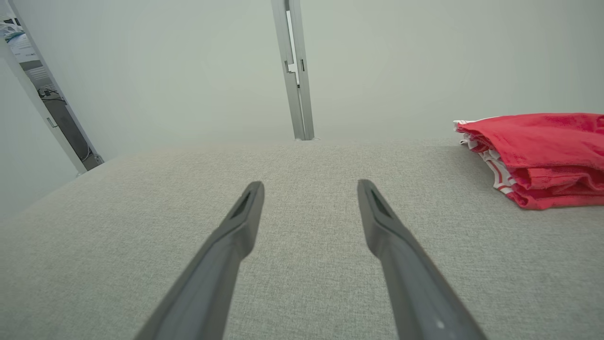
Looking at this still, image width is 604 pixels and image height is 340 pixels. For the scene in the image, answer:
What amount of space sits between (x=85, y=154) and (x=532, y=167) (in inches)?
62.02

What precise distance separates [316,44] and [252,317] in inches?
27.76

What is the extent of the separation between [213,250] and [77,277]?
31.7 centimetres

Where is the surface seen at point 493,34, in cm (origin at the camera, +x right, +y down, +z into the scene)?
(50.1, -35.4, 58.3)

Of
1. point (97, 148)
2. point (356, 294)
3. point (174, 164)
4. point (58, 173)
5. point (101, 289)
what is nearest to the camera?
point (356, 294)

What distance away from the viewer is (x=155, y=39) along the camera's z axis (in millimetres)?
778

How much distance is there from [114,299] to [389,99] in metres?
0.764

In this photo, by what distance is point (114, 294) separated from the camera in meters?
0.235

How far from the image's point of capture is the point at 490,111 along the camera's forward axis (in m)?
0.680

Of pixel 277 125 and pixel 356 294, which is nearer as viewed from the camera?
pixel 356 294

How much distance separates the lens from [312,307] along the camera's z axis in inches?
7.72

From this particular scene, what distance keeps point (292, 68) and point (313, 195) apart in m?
0.557

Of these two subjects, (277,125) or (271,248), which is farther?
(277,125)

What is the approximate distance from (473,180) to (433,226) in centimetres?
11.5

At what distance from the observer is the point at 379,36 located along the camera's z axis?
2.110 ft

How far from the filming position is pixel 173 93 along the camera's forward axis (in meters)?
0.869

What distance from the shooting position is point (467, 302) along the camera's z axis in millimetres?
181

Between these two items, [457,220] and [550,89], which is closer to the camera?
[457,220]

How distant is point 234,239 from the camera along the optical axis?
3.15 inches

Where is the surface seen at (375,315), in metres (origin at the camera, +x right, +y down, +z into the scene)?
(0.059, 0.116, 0.184)

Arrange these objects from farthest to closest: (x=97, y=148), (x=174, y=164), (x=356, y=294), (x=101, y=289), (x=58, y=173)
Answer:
(x=97, y=148) → (x=58, y=173) → (x=174, y=164) → (x=101, y=289) → (x=356, y=294)

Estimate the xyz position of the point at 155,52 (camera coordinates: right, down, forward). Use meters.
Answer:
(-0.514, -0.413, 0.800)

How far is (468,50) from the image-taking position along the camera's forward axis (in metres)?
0.615
